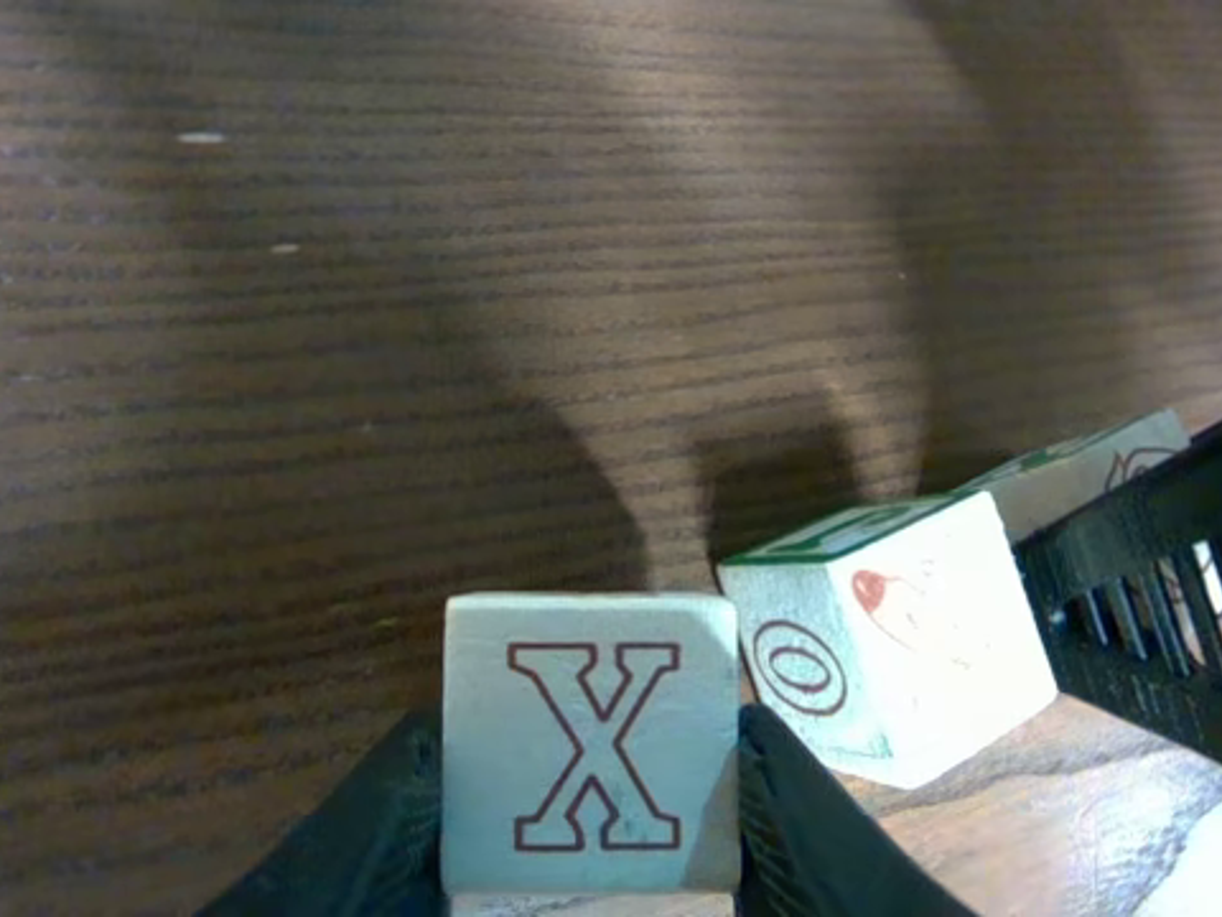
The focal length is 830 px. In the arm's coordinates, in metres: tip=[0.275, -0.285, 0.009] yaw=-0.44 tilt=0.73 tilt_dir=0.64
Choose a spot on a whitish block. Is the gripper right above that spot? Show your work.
Whitish block: pixel (586, 676)
Spot straight below the gripper: (576, 753)
Error right in the image ≈ -0.003 m
Error up in the image ≈ 0.009 m
Image right, in the arm's axes = (cos(yaw), sin(yaw)) = (cos(-0.44), sin(-0.44)) = (0.905, -0.426)
Image up, in the arm's axes = (-sin(yaw), cos(yaw)) = (0.426, 0.905)
Move = error right · image right + error up · image up = -0.003 · (0.905, -0.426) + 0.009 · (0.426, 0.905) = (0.001, 0.009) m
Target = tip + move = (0.275, -0.285) + (0.001, 0.009) = (0.276, -0.276) m
Distance to move = √(0.001² + 0.009²) = 0.009 m
Lined up (within 0.02 m)? 0.009 < 0.02, so yes
